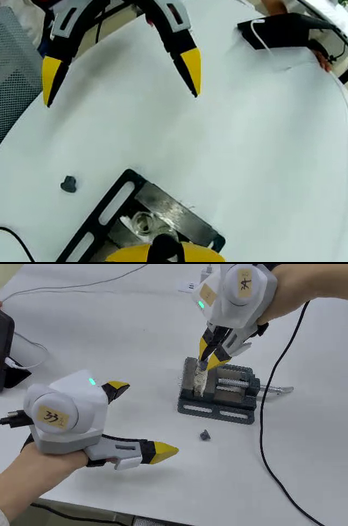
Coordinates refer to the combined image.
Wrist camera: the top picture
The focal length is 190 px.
- Let me know whether the stopper at pixel (165, 246) is farther from the camera than 5cm. (yes/no)
- Yes.
- What depth does the camera see the vial at pixel (150, 221) at? Answer in a sentence.
- The camera is 13.6cm from the vial at pixel (150, 221).
- Is the gap between the camera and pixel (153, 177) smaller than 40cm? (yes/no)
- Yes.
- How far is pixel (47, 103) from where the picture was taken? Tell me briefly.
- About 14.9cm from the camera.
